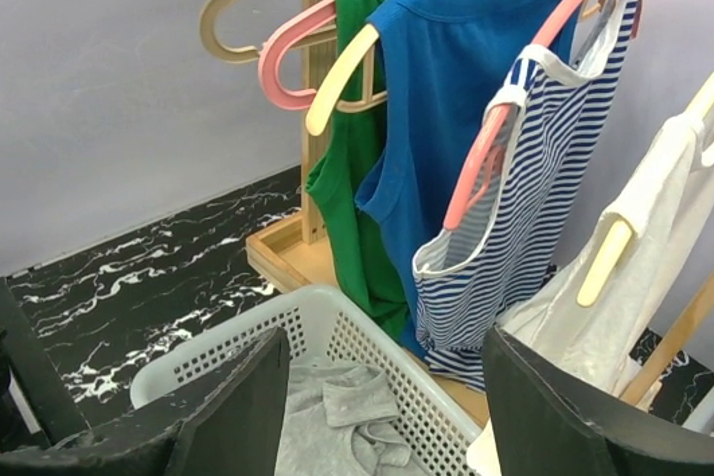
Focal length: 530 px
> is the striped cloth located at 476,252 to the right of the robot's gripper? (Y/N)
Y
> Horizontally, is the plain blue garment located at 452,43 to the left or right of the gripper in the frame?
Right
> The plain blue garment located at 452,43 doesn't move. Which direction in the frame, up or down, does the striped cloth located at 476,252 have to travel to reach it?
Up
